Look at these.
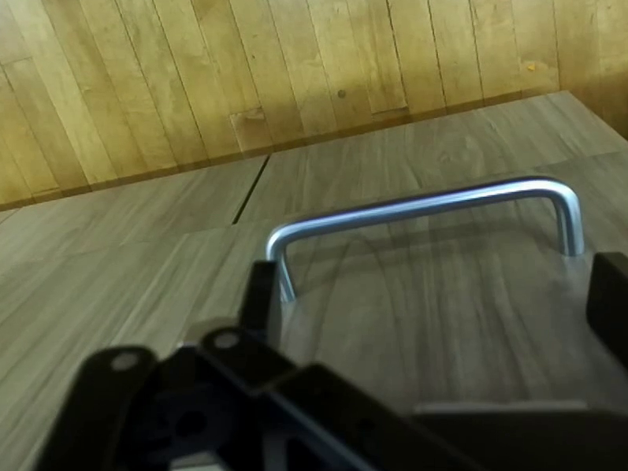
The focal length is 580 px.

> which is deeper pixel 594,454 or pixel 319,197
Pixel 319,197.
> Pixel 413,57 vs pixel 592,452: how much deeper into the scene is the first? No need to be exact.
78 centimetres.
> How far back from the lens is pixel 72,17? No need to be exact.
90 centimetres.
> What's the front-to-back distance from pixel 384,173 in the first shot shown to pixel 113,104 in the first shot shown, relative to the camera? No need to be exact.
28 centimetres.
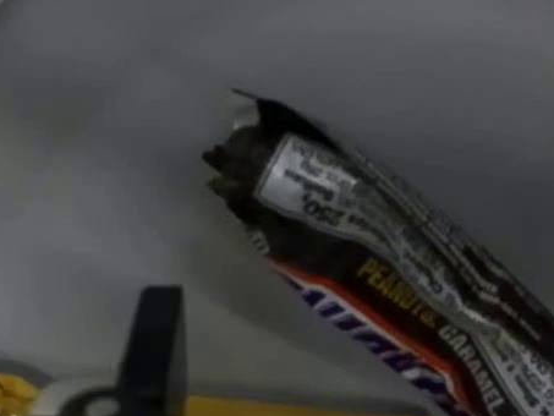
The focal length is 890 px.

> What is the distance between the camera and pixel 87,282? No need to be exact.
22 centimetres.
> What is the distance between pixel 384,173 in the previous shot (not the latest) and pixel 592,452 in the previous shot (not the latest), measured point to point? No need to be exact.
60 centimetres.
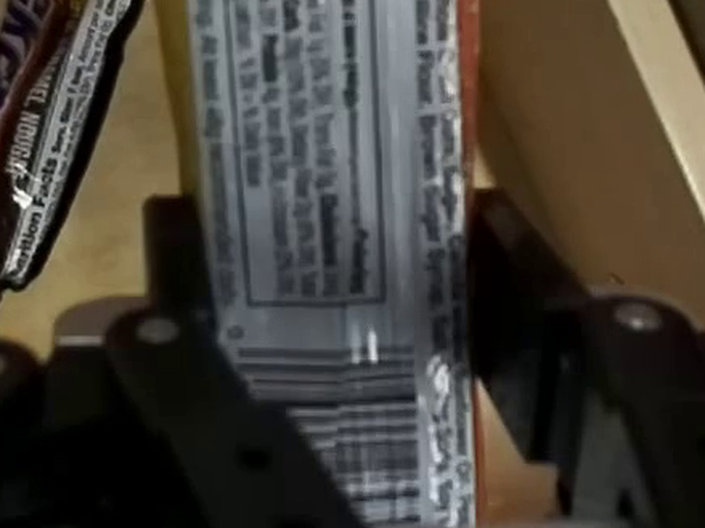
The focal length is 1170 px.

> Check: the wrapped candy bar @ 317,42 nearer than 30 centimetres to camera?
Yes.
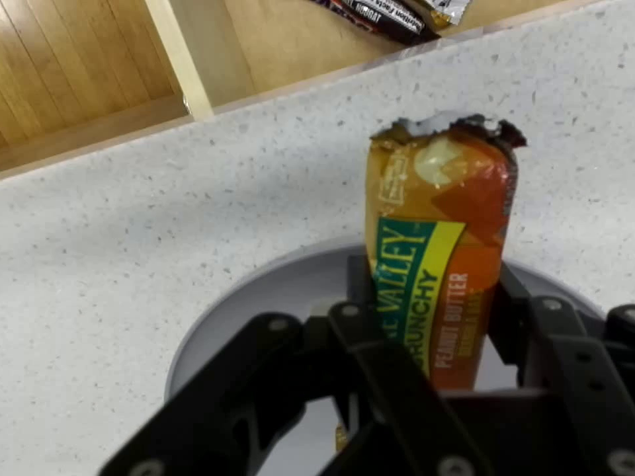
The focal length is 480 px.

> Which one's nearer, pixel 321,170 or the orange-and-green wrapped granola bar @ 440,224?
The orange-and-green wrapped granola bar @ 440,224.
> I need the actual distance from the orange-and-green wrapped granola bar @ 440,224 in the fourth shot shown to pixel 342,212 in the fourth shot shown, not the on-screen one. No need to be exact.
10 centimetres.
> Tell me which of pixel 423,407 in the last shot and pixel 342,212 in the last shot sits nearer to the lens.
Pixel 423,407 in the last shot.
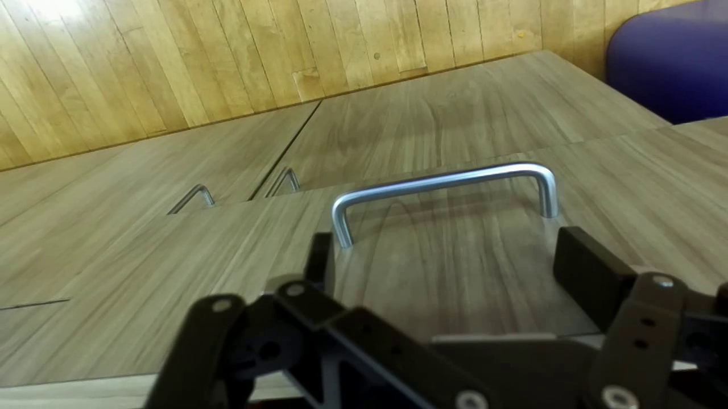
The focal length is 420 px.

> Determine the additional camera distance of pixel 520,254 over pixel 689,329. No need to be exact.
7 centimetres.
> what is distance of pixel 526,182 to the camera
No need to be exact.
23 centimetres.
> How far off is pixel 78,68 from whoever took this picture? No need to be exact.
96 centimetres.
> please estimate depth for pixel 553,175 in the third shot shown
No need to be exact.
33 centimetres.
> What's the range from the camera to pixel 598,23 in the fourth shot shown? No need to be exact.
17 centimetres.
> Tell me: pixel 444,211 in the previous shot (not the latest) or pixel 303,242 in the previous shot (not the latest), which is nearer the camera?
Pixel 444,211 in the previous shot (not the latest).
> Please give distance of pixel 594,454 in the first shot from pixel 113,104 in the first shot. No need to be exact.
98 centimetres.
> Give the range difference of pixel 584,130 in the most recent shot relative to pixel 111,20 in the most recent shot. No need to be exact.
-48 centimetres.
